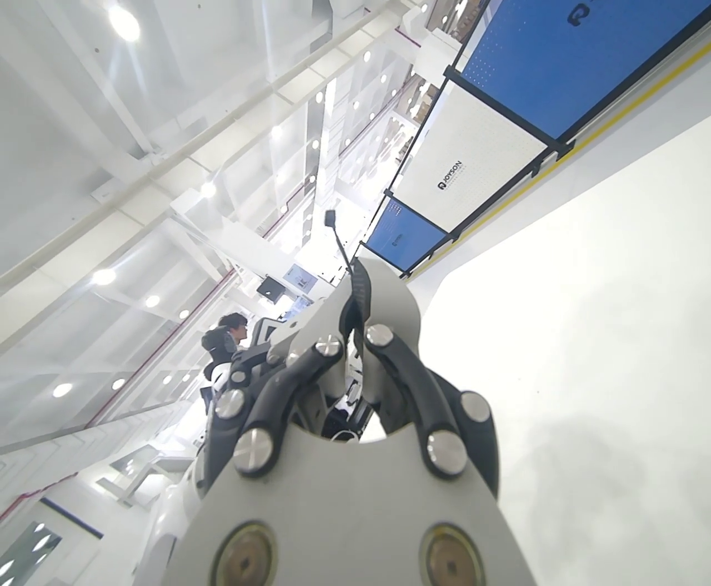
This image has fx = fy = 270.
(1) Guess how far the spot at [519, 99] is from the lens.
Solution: ~6 ft.
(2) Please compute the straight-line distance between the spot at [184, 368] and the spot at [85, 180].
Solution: ~18 ft.
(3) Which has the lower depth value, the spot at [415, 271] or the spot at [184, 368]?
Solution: The spot at [415, 271].
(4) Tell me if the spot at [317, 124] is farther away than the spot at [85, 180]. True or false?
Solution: True.
